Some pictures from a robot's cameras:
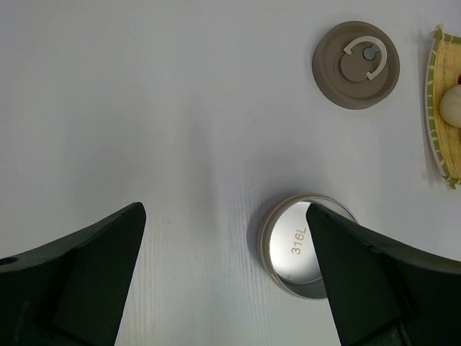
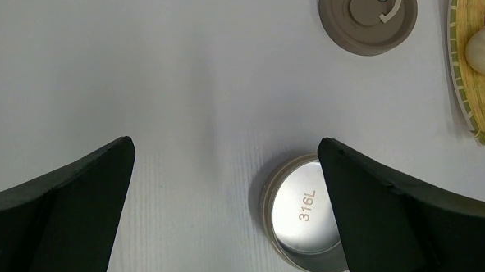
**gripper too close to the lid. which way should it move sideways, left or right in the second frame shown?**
left

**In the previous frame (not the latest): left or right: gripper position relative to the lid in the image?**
left

